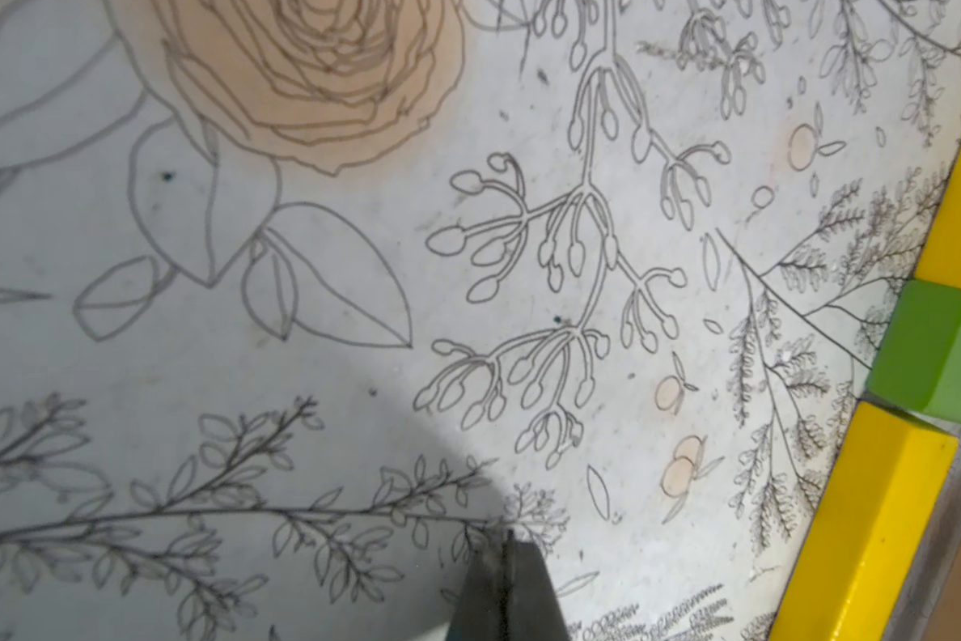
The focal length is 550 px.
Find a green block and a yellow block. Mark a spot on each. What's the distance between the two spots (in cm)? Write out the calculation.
Green block: at (954, 368), depth ≈ 13.5 cm
Yellow block: at (895, 460), depth ≈ 13.5 cm
Offset across the image ≈ 2.6 cm
Depth offset = 13.5 − 13.5 = 0.0 cm
Straight-line distance = √(offset across the image² + depth offset²) = √(2.6² + 0.0²) = 2.6 cm
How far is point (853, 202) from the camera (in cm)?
12.5
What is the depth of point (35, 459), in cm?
6.1
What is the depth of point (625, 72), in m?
0.09
